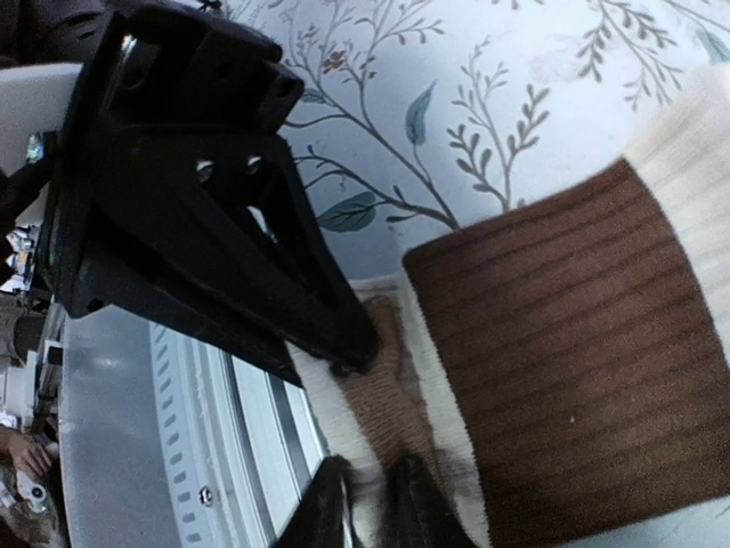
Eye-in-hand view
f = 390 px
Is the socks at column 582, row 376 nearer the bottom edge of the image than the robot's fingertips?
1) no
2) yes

1) no

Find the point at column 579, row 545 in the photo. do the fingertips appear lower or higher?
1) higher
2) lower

1) higher

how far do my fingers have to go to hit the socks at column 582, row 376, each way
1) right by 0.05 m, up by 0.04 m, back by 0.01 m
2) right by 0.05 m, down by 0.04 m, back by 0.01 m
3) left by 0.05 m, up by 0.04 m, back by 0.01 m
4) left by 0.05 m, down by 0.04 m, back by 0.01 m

1) right by 0.05 m, up by 0.04 m, back by 0.01 m

